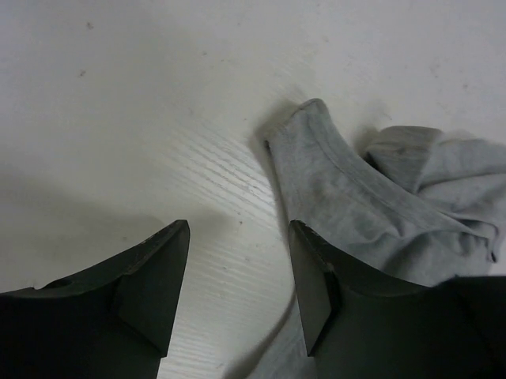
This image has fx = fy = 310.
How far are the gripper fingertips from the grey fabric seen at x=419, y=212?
13.5 cm

